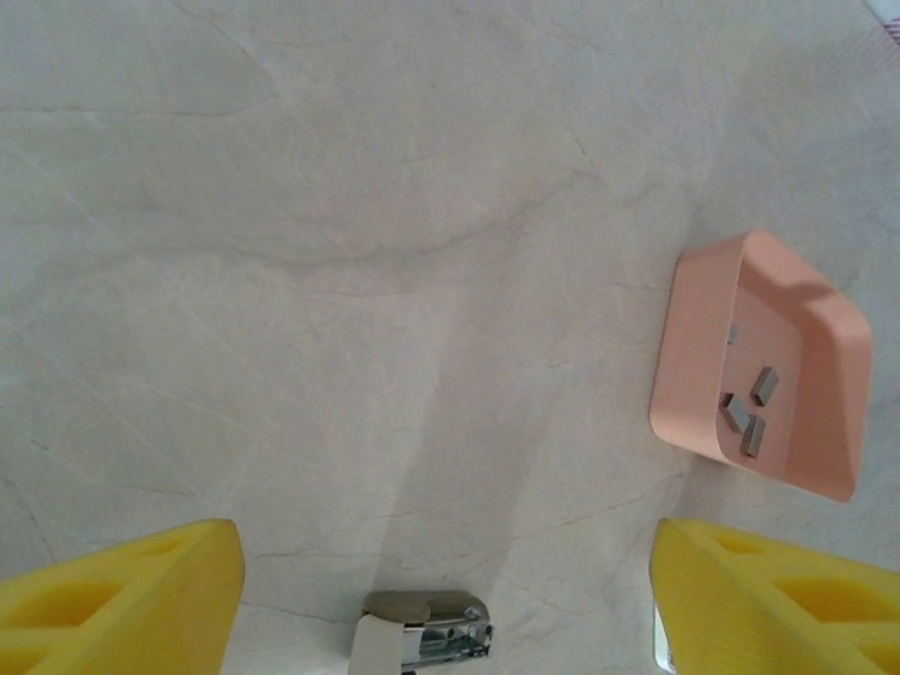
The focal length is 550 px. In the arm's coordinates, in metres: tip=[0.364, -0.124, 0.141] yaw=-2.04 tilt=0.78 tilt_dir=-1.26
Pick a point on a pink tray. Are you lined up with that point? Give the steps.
Pink tray: pixel (748, 281)
Spot straight below the gripper: (243, 460)
Offset right in the image ~ 0.320 m
Offset up in the image ~ 0.088 m
Image right, in the arm's axes = (cos(yaw), sin(yaw)) = (cos(-2.04), sin(-2.04)) = (-0.452, -0.892)
Image up, in the arm's axes = (-sin(yaw), cos(yaw)) = (0.892, -0.452)
Move = offset right * image right + offset up * image up = 0.320 * (-0.452, -0.892) + 0.088 * (0.892, -0.452) = (-0.066, -0.325) m
Goal = tip + move = (0.364, -0.124) + (-0.066, -0.325) = (0.298, -0.449) m
Length of the move = sqrt((-0.066)**2 + (-0.325)**2) = 0.332 m
Lined up (within 0.02 m)? 0.332 >= 0.02, so no
